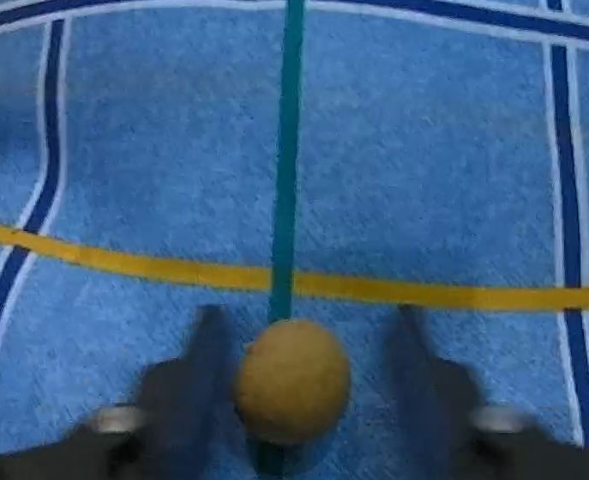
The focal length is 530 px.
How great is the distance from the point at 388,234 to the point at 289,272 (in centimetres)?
2.7

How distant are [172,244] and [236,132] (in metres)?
0.03

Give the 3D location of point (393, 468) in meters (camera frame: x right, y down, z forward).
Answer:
(0.022, 0.052, 0.109)

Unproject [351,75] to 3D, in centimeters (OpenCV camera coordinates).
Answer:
(1.5, -4.4, 13.4)

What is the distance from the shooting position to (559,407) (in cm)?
11.4

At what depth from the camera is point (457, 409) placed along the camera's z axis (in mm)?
83

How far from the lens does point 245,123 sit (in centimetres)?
13.6

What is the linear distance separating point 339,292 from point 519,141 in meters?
0.06

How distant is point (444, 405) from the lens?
3.32 inches

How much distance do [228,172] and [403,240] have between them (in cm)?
4.9

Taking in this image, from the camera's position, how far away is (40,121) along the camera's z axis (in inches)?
5.88

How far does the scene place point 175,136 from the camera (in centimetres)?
14.0

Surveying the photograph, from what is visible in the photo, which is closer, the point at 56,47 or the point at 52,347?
the point at 52,347

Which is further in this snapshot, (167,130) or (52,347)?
(167,130)

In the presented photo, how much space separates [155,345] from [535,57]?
0.426ft

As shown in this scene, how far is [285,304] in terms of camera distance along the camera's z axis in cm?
13.0

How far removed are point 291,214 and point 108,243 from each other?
52mm

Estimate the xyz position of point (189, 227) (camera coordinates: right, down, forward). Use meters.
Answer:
(-0.028, -0.003, 0.138)

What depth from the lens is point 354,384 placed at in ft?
0.40

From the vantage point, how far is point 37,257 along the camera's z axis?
13.5cm
